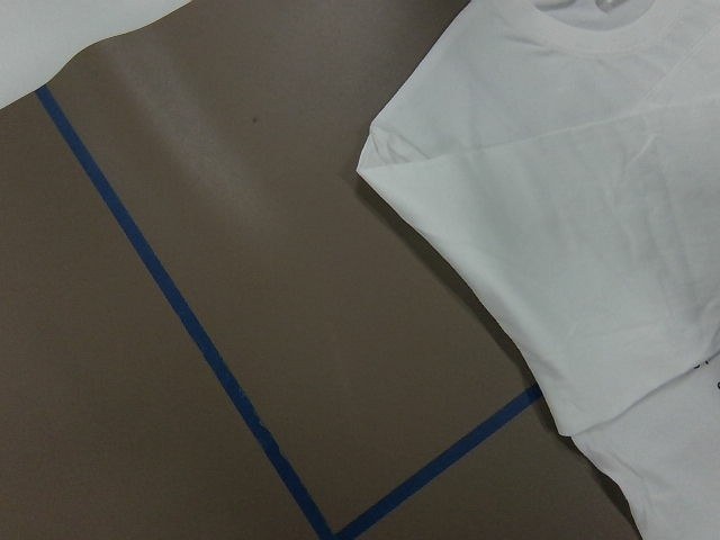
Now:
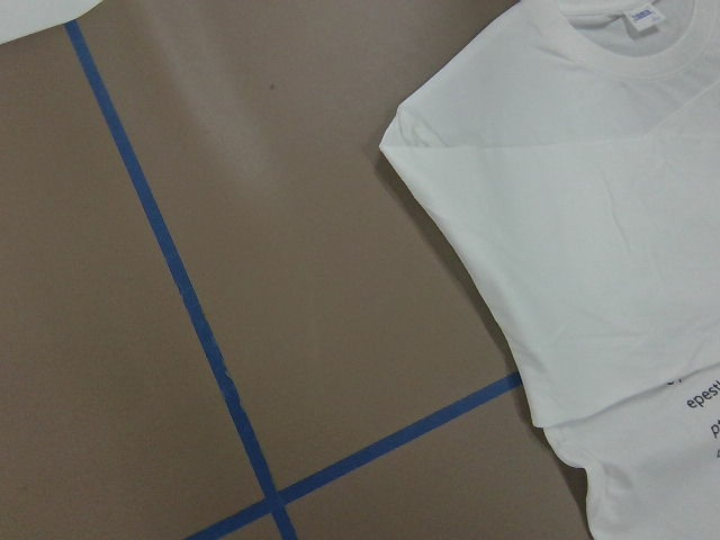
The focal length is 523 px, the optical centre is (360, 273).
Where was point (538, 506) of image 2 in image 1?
[577, 517]
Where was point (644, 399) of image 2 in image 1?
[670, 390]
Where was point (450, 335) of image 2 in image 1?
[460, 355]
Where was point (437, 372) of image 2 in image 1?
[452, 396]
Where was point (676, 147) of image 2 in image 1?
[665, 119]
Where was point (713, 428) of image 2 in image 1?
out of view
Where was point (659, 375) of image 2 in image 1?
[682, 361]
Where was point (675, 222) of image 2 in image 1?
[675, 198]
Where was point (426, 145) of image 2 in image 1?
[406, 160]
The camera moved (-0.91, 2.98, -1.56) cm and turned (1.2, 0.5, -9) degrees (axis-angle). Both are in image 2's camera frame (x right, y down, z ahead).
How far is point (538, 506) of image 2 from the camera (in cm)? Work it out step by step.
Same point in image 1: (577, 517)
Lens distortion: small
With the camera's turn undone = (577, 517) rotated by (-1.2, -0.5, 9) degrees = (532, 561)
Shift in y = 561 - 506 = 55 px
Pixels from centre = 561 - 273 = 288 px
Depth = (focal length * move down - pixels from centre * move ahead) / shift = (523 * 2.98 - 288 * (-1.56)) / 55 = (1558.54 - (-449.28)) / 55 = 2007.82 / 55 = 36.5 cm
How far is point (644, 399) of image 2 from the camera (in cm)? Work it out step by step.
Same point in image 1: (670, 390)
Lens distortion: small
With the camera's turn undone = (670, 390) rotated by (-1.2, -0.5, 9) degrees = (643, 448)
Shift in y = 448 - 399 = 49 px
Pixels from centre = 448 - 273 = 175 px
Depth = (focal length * move down - pixels from centre * move ahead) / shift = (523 * 2.98 - 175 * (-1.56)) / 49 = (1558.54 - (-273)) / 49 = 1831.54 / 49 = 37.4 cm
